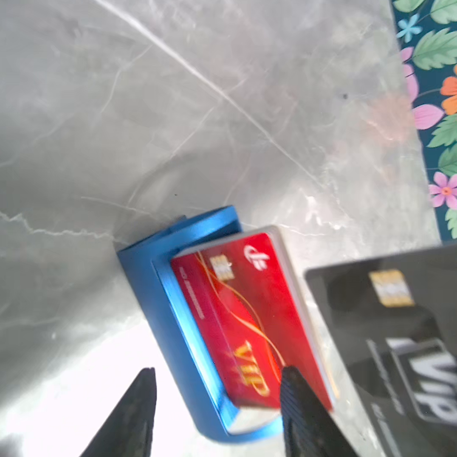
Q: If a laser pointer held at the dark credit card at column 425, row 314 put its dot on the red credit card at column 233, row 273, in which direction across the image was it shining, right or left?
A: left
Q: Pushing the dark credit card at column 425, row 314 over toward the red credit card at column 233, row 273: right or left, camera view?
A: left
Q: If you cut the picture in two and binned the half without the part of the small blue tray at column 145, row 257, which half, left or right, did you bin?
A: right
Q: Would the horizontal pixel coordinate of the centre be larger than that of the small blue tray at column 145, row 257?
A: yes
